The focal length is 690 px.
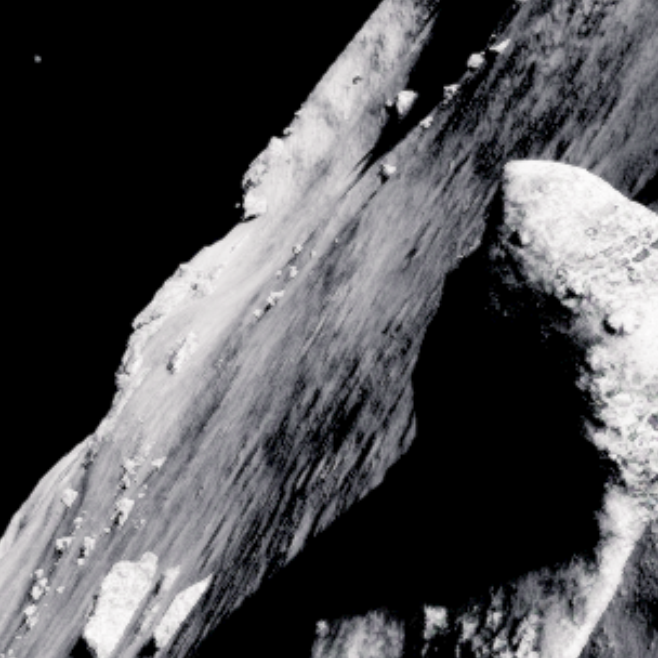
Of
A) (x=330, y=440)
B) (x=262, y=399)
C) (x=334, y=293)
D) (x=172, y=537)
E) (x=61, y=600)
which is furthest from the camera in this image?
(x=61, y=600)

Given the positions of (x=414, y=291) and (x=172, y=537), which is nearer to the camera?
(x=414, y=291)

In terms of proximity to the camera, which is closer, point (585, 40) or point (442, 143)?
point (585, 40)

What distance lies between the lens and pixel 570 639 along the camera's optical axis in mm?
6895

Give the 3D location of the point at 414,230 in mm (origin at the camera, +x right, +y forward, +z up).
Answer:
(4159, 38890, 5225)

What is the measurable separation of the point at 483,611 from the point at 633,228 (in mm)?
4534

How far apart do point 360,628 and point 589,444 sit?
4.92m

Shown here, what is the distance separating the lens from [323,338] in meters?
40.9

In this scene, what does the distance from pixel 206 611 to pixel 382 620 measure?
1432cm

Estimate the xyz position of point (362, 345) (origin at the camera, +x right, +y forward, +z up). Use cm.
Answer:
(113, 3006, -73)

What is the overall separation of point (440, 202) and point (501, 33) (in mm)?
31382

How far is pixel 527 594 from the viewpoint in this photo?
306 inches

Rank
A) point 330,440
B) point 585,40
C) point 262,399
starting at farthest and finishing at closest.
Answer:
point 262,399, point 585,40, point 330,440

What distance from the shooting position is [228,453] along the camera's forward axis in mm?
42830

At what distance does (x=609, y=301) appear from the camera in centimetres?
774

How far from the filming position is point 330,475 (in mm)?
20120

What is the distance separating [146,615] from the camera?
2919cm

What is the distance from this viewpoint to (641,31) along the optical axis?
2403 cm

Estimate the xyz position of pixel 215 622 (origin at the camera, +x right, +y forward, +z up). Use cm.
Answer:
(-356, 2046, -893)

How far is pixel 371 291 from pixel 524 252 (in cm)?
2955

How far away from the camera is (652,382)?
7225 mm

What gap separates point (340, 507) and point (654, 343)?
35.7 ft
